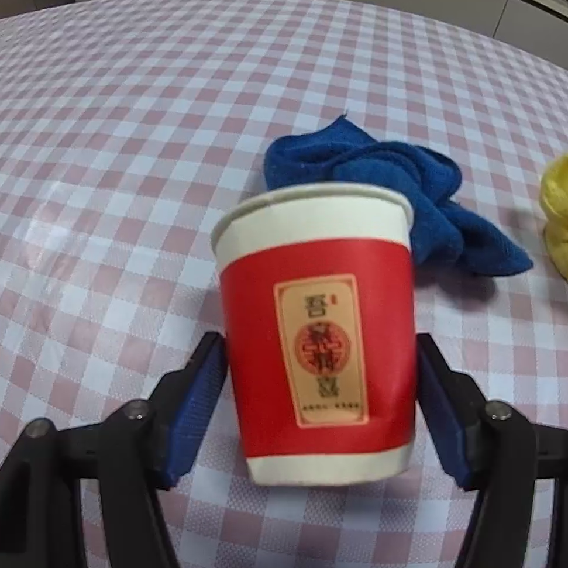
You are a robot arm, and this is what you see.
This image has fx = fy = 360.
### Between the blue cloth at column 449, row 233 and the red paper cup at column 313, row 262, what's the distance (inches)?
3.0 inches.

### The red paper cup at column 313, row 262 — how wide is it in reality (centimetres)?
5.2 centimetres.

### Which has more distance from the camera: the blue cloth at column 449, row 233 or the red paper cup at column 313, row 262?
The blue cloth.

